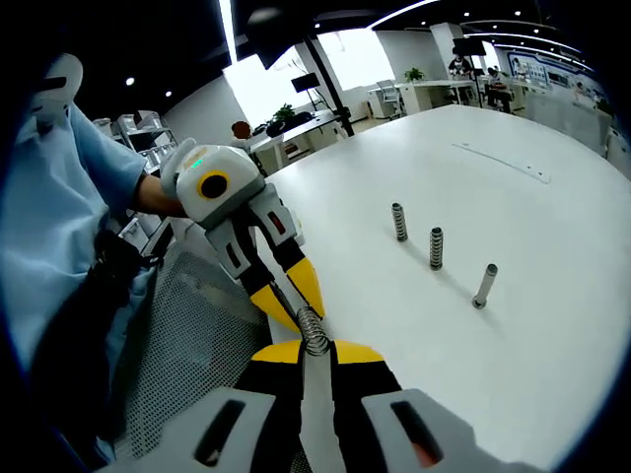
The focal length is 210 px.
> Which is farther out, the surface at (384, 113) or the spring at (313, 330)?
The surface at (384, 113).
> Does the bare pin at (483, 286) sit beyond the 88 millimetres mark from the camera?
Yes.
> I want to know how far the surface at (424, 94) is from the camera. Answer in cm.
255.9 centimetres.
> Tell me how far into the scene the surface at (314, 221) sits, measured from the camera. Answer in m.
0.409 metres.
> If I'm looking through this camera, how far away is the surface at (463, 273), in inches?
8.0 inches.
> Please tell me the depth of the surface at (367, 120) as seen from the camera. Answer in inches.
162.4 inches.
